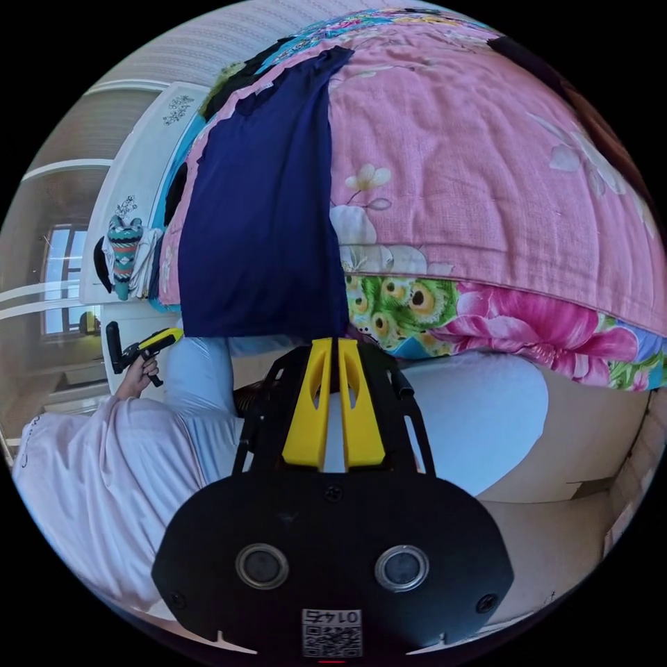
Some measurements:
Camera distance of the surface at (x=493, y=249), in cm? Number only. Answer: 10.5
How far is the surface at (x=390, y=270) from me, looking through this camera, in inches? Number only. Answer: 6.3
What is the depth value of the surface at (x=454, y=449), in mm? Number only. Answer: 140
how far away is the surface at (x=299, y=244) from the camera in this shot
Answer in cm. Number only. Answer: 18.8
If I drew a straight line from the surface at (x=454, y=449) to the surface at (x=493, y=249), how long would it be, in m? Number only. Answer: 0.169
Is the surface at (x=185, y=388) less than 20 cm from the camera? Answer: No
